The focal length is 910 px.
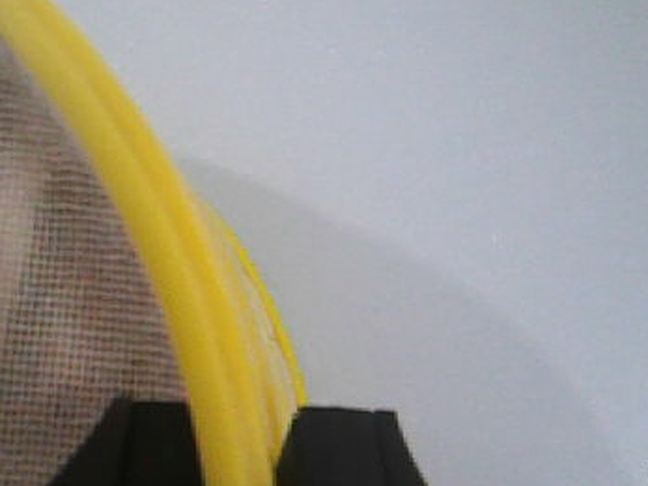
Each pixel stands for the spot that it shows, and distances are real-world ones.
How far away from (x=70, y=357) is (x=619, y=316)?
14.9cm

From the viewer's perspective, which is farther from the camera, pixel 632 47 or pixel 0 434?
pixel 632 47

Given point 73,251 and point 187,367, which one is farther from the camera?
point 73,251

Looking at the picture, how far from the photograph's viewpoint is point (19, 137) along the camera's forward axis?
135 millimetres

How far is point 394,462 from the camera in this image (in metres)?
0.10

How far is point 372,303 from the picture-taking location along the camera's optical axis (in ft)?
0.77

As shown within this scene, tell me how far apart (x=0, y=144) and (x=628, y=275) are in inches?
6.32

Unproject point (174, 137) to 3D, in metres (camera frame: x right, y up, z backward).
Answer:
(-0.040, 0.028, -0.245)

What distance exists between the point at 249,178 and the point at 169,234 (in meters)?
0.15

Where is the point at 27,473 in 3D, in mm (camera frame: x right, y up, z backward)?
(-44, -34, -133)

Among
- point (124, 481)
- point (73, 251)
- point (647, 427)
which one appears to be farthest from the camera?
point (647, 427)

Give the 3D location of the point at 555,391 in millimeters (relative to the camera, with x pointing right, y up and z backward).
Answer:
(57, -37, -230)

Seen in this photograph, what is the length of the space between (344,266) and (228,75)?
0.06 meters

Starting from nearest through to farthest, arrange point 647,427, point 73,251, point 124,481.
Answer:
point 124,481
point 73,251
point 647,427

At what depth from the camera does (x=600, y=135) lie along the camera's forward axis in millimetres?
241

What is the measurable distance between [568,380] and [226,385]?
156 mm

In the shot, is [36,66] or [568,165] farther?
[568,165]

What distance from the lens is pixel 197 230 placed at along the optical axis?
0.10m

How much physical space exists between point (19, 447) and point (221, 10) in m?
0.15

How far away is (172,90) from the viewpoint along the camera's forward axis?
0.25 m

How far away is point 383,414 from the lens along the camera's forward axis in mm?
111

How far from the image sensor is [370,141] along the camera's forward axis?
9.57 inches

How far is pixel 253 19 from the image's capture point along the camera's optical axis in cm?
25.0
